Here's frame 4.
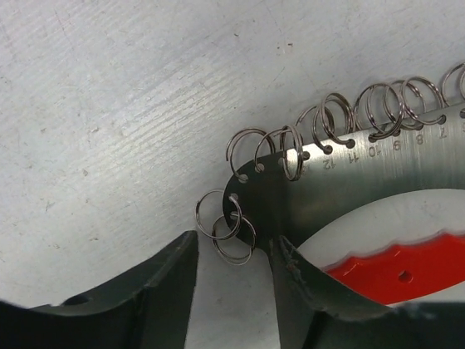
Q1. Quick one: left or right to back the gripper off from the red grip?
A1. left

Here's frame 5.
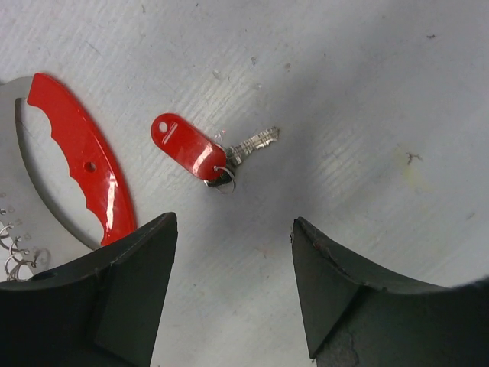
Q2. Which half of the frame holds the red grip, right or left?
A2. left

